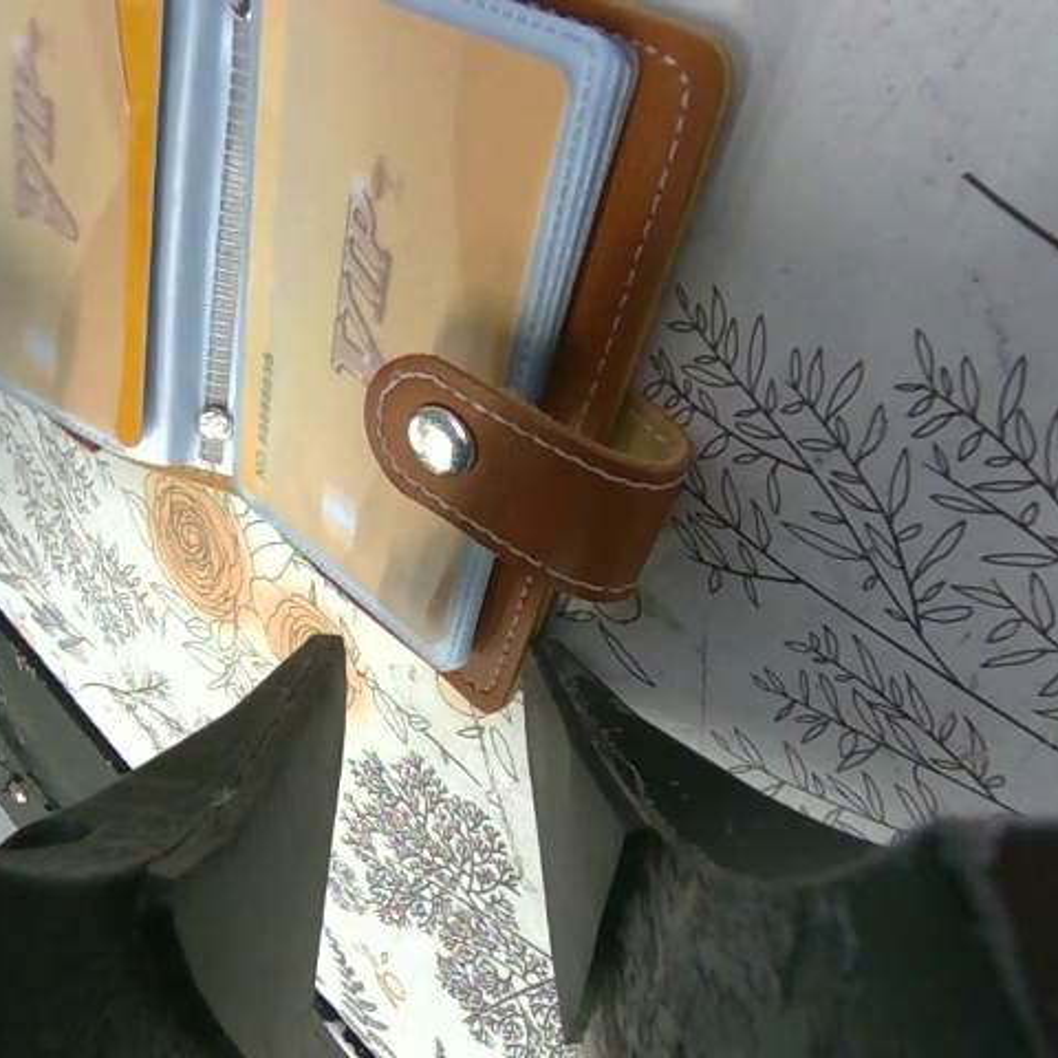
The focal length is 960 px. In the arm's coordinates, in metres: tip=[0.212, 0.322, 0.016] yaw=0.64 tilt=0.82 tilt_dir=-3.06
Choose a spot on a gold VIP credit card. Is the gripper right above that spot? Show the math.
Gold VIP credit card: pixel (38, 65)
Going straight down, the gripper lands at: (438, 656)
Gap right in the image ≈ -0.076 m
Gap up in the image ≈ 0.084 m
Image right, in the arm's axes = (cos(yaw), sin(yaw)) = (cos(0.64), sin(0.64)) = (0.802, 0.597)
Image up, in the arm's axes = (-sin(yaw), cos(yaw)) = (-0.597, 0.802)
Move = gap right × image right + gap up × image up = -0.076 × (0.802, 0.597) + 0.084 × (-0.597, 0.802) = (-0.111, 0.022) m
Goal = tip + move = (0.212, 0.322) + (-0.111, 0.022) = (0.101, 0.344) m
Distance to move = √((-0.111)² + 0.022²) = 0.113 m
Lined up (within 0.02 m)? 0.113 ≥ 0.02, so no
